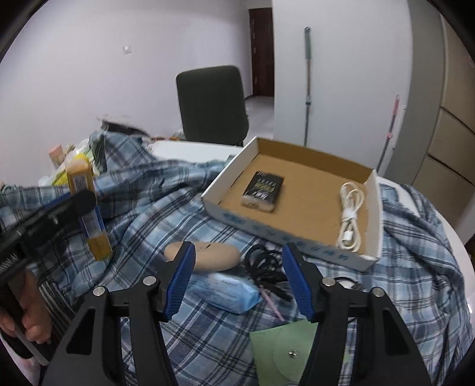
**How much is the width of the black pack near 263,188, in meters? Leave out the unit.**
0.049

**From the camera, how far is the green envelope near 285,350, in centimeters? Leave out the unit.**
12.7

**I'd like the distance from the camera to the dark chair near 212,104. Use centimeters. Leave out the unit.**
90.3

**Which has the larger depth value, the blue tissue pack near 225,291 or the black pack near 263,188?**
black pack

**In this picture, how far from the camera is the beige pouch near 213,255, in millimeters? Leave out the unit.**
158

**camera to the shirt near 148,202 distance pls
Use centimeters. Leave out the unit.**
27.0

